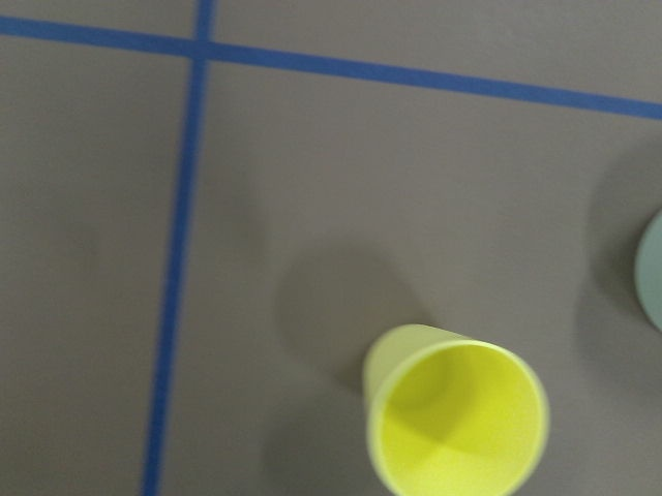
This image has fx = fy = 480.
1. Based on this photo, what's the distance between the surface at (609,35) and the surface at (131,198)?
The distance is about 12.1 inches.
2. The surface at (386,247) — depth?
Approximately 11.4 inches.
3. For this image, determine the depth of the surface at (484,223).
Roughly 11.7 inches.
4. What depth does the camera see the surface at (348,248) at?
11.3 inches from the camera.
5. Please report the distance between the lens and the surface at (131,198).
Estimated at 10.6 inches.
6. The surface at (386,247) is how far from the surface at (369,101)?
Close to 3.4 inches.
